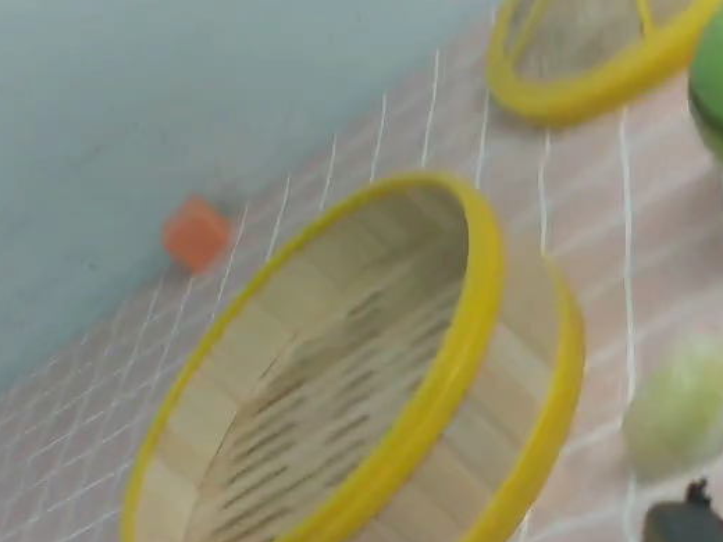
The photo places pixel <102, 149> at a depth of 83.1 cm.
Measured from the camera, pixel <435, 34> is 76.8 cm away.
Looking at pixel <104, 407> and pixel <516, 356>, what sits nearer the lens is pixel <516, 356>.
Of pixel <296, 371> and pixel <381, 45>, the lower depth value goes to pixel <296, 371>.
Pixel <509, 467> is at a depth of 42.5 cm.
